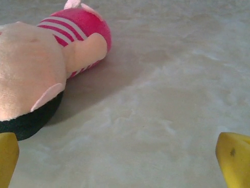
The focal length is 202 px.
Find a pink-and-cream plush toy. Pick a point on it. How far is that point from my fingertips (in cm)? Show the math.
Where the fingertips would meet: pixel (118, 143), depth ≈ 9.3 cm
Pink-and-cream plush toy: pixel (19, 72), depth ≈ 14.6 cm
Ahead = object depth − fingertip depth = 14.6 − 9.3 = 5.3 cm
Right of the fingertips ≈ -7.1 cm
Down from the fingertips ≈ -3.1 cm
Total distance = √(ahead² + right² + down²) = √(5.3² + (-7.1)² + (-3.1)²) = 9.4 cm
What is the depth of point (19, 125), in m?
0.148
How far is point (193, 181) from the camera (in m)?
0.157
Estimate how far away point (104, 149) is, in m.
0.182
